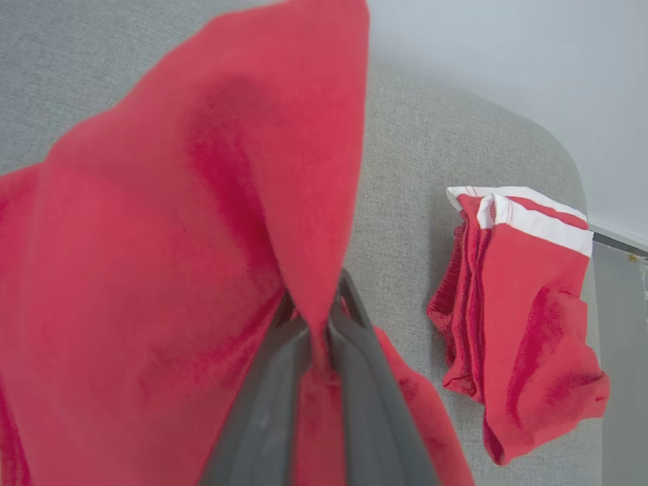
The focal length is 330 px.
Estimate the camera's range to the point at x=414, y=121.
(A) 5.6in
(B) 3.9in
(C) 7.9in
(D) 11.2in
(D) 11.2in

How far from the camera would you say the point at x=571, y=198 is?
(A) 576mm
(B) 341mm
(B) 341mm

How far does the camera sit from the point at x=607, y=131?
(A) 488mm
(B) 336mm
(A) 488mm

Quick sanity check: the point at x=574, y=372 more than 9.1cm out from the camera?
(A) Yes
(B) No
(A) Yes

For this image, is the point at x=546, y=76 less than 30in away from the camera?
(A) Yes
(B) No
(A) Yes

